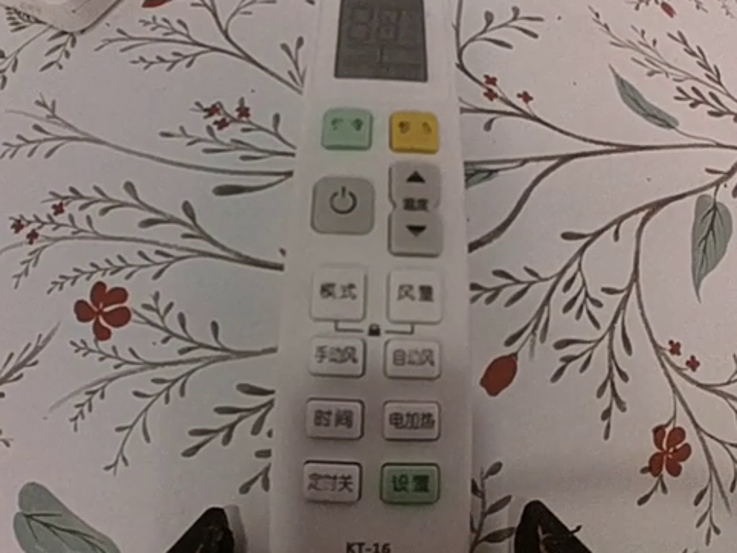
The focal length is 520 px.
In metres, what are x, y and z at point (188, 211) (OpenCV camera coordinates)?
(-0.044, -0.016, 0.121)

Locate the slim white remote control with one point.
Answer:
(373, 283)

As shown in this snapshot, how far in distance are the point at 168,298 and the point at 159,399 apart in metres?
0.023

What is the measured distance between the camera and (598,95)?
0.137 m

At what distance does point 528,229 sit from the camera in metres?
0.122

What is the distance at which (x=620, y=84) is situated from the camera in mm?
139

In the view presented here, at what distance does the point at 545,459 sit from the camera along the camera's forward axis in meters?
0.105

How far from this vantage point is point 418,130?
108 mm

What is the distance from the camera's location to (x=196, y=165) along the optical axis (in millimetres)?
125

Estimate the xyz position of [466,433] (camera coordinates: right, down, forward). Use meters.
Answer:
(0.017, 0.028, 0.088)

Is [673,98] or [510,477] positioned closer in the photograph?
[510,477]

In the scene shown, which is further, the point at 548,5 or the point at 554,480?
the point at 548,5

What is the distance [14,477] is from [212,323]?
0.064 m

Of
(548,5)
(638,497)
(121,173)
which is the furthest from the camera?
(548,5)

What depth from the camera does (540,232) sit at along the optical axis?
0.399 ft

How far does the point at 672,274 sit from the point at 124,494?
0.142 meters

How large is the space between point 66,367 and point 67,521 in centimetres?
3.6

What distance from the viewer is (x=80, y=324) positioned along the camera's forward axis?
11.1cm
